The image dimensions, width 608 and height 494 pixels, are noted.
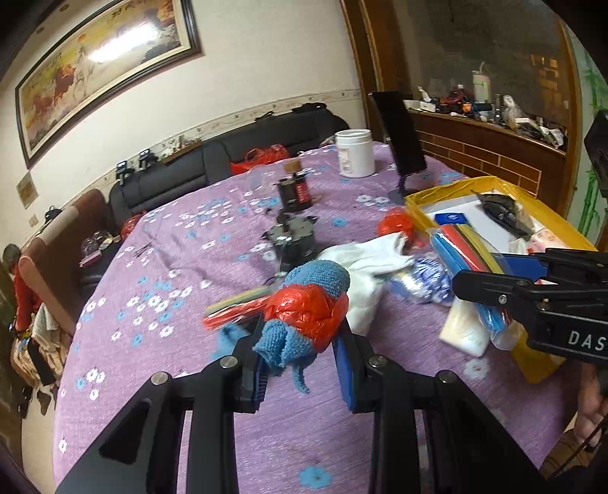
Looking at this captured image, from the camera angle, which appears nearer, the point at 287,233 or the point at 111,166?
the point at 287,233

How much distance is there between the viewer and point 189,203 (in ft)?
2.063

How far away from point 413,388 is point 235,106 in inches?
73.09

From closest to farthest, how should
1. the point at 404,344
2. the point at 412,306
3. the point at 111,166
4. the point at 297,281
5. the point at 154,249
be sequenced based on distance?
the point at 297,281 < the point at 404,344 < the point at 412,306 < the point at 154,249 < the point at 111,166

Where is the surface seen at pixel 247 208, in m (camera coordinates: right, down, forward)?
(-0.122, -0.105, 0.497)

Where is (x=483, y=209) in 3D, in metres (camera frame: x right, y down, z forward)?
(0.317, -0.082, 0.315)

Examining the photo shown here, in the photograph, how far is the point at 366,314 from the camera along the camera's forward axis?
0.674 ft

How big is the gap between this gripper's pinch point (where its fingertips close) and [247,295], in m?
0.128

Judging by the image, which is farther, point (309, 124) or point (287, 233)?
point (309, 124)

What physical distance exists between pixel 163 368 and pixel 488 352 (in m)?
0.339

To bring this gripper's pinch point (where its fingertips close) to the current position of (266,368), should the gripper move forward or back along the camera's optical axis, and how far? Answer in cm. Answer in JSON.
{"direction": "back", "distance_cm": 5.0}

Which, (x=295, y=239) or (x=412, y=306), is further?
(x=295, y=239)

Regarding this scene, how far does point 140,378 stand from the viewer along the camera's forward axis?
0.198 metres

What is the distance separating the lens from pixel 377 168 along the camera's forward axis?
53.5 centimetres

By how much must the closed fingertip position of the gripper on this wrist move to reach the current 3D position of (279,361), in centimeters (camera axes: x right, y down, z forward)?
(-0.9, 0.6, -4.8)

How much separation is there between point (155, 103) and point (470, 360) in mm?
2003

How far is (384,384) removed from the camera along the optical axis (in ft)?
0.213

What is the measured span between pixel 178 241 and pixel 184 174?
3.711 feet

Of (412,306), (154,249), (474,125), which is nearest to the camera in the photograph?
(412,306)

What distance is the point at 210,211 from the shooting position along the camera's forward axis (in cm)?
54.0

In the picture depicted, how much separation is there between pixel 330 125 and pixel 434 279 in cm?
159.5

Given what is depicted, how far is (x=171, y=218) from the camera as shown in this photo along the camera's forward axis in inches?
22.66

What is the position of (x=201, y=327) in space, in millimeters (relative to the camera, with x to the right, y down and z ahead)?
(-124, 88, 255)

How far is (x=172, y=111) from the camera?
1.266 m

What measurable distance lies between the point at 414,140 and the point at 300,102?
1564mm

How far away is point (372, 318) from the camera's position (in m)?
0.212

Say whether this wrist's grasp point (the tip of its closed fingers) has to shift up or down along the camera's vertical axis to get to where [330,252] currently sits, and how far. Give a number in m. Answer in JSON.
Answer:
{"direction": "up", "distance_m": 0.038}
